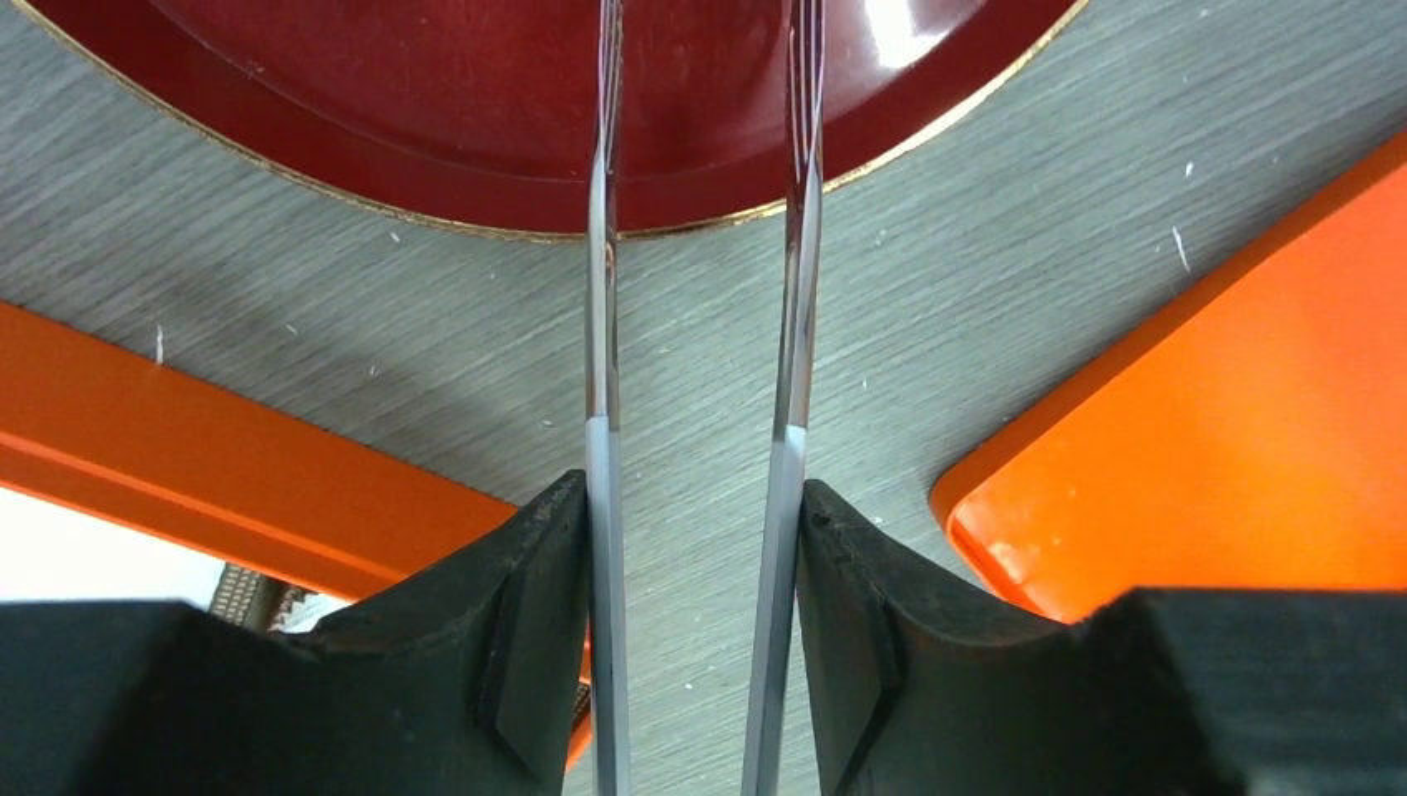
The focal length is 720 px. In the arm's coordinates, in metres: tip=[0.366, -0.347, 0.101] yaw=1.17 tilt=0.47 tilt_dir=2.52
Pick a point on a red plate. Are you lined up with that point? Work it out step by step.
Red plate: at (412, 103)
Spot straight below the gripper: (667, 355)
Error right in the picture: about -0.064 m
Error up in the picture: about 0.073 m
Picture right, in the arm's axes = (cos(yaw), sin(yaw)) = (cos(1.17), sin(1.17)) = (0.390, 0.921)
Picture up, in the arm's axes = (-sin(yaw), cos(yaw)) = (-0.921, 0.390)
Move = error right * picture right + error up * picture up = -0.064 * (0.390, 0.921) + 0.073 * (-0.921, 0.390) = (-0.092, -0.030) m
Target = tip + move = (0.366, -0.347) + (-0.092, -0.030) = (0.274, -0.377) m
Distance to move = sqrt((-0.092)^2 + (-0.030)^2) = 0.097 m
Lined up (within 0.02 m)? 0.097 >= 0.02, so no
